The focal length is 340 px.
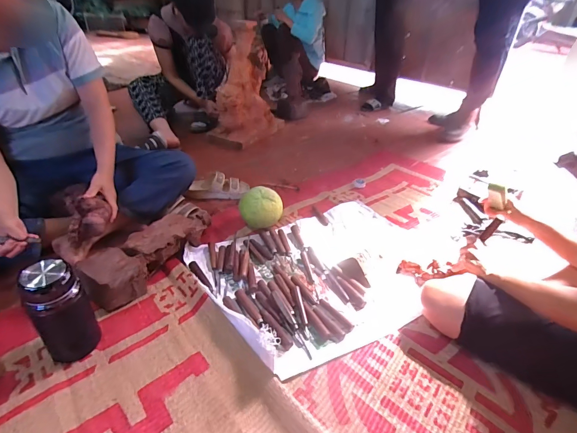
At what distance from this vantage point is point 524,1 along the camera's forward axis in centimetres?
139.5

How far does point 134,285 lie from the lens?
803 millimetres

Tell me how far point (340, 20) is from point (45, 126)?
2190mm

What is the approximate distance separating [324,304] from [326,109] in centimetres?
151.7

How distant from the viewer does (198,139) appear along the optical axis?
1640 millimetres

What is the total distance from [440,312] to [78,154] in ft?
3.673

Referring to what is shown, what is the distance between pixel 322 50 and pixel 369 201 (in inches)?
61.03

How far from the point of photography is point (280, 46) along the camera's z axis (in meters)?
2.330

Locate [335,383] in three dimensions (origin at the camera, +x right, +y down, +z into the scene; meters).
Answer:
(0.096, 0.340, 0.685)

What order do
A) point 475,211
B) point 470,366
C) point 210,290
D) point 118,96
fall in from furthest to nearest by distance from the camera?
point 118,96
point 475,211
point 210,290
point 470,366

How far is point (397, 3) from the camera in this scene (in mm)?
1962

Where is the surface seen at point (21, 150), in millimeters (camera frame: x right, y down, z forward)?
(-743, -182, 939)

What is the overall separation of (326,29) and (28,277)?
2.629 m

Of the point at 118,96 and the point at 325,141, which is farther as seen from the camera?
the point at 118,96

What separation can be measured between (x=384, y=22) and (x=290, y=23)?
0.597 meters

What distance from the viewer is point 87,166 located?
1.085 metres

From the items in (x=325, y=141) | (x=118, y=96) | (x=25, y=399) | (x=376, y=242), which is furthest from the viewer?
(x=118, y=96)

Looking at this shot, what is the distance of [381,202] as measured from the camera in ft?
4.124

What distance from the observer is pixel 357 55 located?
2532 mm

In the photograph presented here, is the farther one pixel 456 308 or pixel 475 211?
pixel 475 211

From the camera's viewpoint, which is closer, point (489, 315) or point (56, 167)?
point (489, 315)

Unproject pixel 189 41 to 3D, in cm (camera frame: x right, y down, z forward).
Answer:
(-44.7, -78.9, 151.6)

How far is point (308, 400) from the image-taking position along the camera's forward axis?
658 mm
